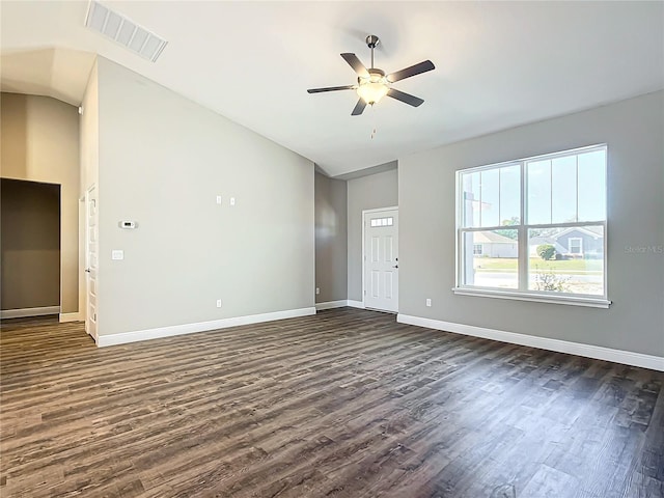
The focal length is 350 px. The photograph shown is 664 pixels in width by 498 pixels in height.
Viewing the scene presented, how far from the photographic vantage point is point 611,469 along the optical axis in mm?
2006

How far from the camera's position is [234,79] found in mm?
4621

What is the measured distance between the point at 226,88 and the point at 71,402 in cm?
413

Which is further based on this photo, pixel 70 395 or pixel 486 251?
pixel 486 251

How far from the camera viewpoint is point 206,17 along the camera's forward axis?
3572 mm

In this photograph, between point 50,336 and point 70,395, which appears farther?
point 50,336

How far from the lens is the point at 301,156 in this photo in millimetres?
6820

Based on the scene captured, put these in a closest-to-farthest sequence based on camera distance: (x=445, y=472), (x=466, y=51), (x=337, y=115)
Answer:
1. (x=445, y=472)
2. (x=466, y=51)
3. (x=337, y=115)

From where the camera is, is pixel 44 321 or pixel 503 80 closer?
pixel 503 80

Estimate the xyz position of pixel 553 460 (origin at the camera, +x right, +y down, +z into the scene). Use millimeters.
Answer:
(1336, 1273, 2088)

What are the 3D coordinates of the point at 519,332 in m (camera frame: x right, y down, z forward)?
(2.53, 1.13, 4.68)

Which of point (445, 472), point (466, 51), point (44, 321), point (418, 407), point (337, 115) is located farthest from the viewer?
point (44, 321)

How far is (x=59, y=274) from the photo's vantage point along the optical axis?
7.11 metres

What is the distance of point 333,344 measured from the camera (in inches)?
184

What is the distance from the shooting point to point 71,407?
281 cm

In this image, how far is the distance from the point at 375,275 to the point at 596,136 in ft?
14.8

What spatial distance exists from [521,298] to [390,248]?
9.66 feet

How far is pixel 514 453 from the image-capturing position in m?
2.15

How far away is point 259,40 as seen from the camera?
12.5 feet

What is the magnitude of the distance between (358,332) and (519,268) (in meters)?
2.48

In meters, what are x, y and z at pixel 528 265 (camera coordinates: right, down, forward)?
(2.65, 0.22, 4.66)

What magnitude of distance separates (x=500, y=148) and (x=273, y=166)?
3.79 m

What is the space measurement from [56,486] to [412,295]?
508cm
